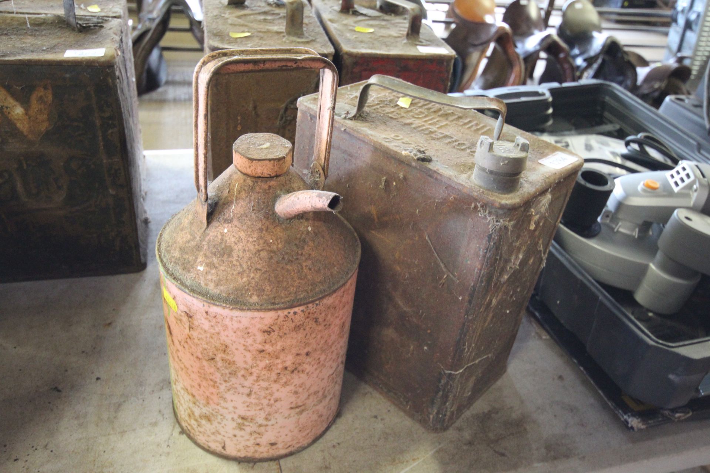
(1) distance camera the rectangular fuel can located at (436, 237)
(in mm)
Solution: Around 727 millimeters.
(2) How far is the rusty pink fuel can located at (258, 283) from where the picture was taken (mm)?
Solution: Around 666 millimeters.
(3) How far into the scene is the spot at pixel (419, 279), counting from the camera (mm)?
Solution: Around 764 millimeters.
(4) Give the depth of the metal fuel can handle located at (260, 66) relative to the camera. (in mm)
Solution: Around 646 millimeters.
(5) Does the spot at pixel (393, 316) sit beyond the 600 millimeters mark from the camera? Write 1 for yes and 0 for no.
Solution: 1
